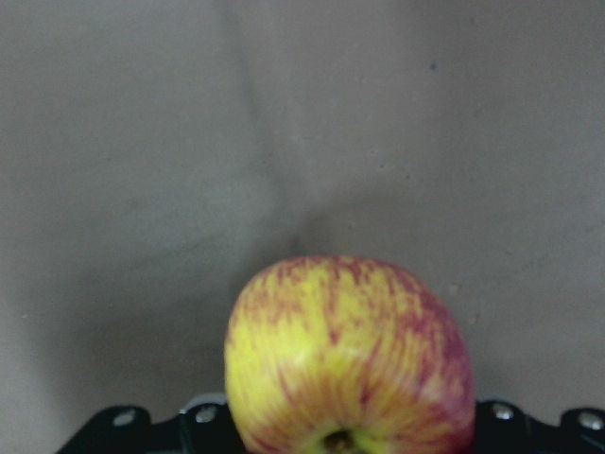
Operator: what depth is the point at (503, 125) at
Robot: The point at (503, 125) sits about 149 millimetres away.
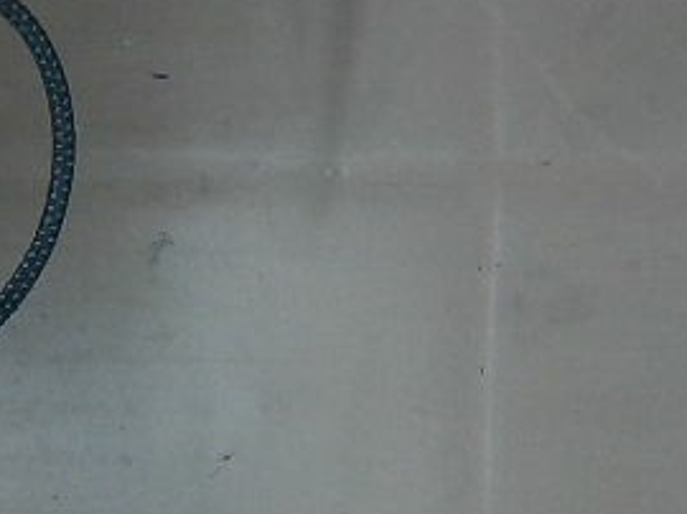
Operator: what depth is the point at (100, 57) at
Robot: The point at (100, 57) sits about 427 millimetres away.
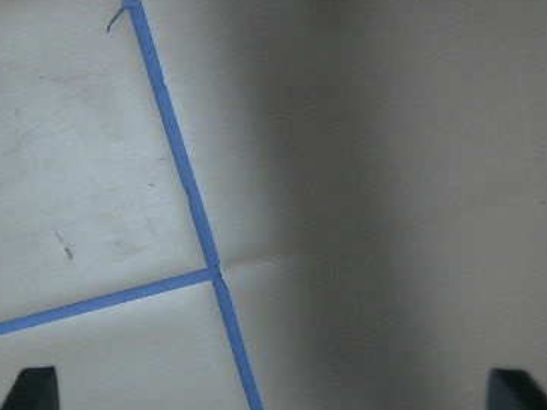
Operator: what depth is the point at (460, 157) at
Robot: The point at (460, 157) sits about 515 millimetres away.
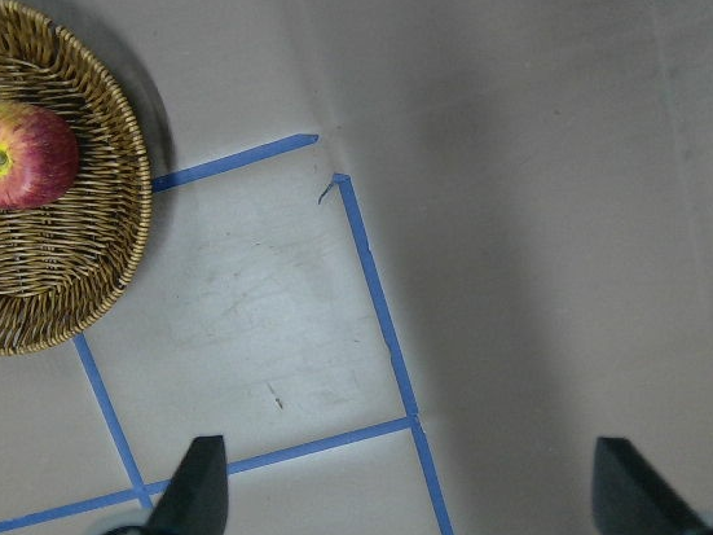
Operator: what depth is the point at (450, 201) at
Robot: The point at (450, 201) sits about 450 millimetres away.
